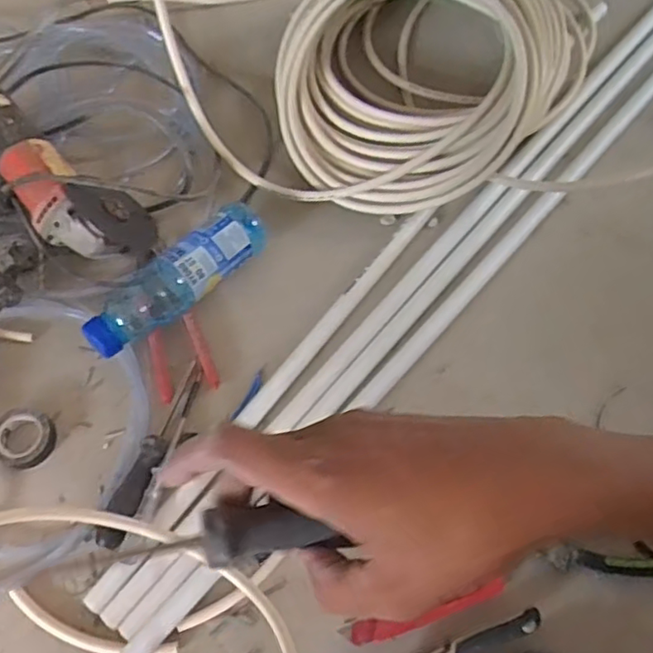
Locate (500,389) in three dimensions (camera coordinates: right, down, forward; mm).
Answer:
(190, 69, 677)

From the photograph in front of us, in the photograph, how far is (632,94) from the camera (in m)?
0.77

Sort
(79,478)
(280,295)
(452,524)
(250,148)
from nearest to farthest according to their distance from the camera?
(452,524) → (79,478) → (280,295) → (250,148)

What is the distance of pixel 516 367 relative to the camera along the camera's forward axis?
679mm

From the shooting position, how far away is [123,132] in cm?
74.8

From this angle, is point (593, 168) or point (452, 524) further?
point (593, 168)

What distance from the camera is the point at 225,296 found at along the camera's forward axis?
0.66 m

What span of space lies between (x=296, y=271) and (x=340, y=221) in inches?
3.49

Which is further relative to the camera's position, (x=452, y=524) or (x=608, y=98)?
(x=608, y=98)

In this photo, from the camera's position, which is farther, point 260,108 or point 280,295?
point 260,108

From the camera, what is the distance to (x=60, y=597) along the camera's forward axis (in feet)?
1.79

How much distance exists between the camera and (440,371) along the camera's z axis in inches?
25.13

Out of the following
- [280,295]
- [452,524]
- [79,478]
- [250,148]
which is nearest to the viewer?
[452,524]

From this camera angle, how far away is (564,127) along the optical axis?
0.74 m

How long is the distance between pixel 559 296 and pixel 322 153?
313 millimetres

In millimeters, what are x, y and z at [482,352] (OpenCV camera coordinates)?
(164, 28, 652)

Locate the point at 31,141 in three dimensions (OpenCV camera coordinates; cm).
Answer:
(-31.7, -19.9, 66.0)

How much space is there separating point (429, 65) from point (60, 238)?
1.664 ft

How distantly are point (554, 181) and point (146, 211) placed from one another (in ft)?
1.54

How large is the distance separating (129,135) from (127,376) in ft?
1.02

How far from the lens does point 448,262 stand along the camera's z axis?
2.227 ft

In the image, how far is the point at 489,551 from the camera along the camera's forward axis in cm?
22.8

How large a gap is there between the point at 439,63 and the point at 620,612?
2.163 ft
